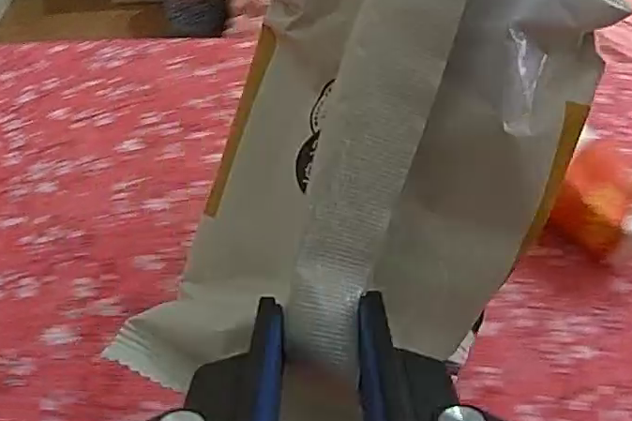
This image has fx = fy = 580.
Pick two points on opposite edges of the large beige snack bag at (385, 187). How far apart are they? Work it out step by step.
Actual size ≈ 7.2 cm
Endpoints: (233, 124), (527, 246)
Apparent size = √((527 - 233)² + (246 - 124)²) = 318 px
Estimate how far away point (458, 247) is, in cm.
11.9
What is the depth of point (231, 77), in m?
0.394
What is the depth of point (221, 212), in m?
0.133
